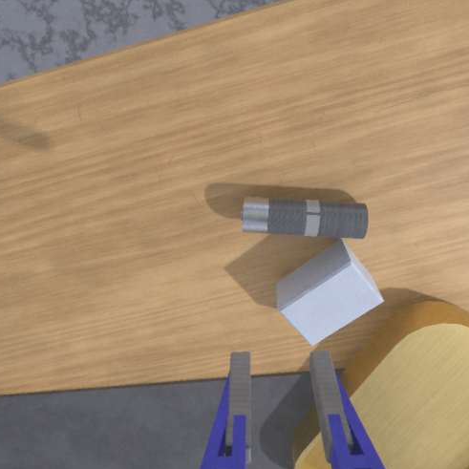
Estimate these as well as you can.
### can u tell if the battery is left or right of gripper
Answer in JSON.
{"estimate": "right"}

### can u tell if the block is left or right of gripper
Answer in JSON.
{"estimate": "right"}

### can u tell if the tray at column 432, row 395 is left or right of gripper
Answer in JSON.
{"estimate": "right"}

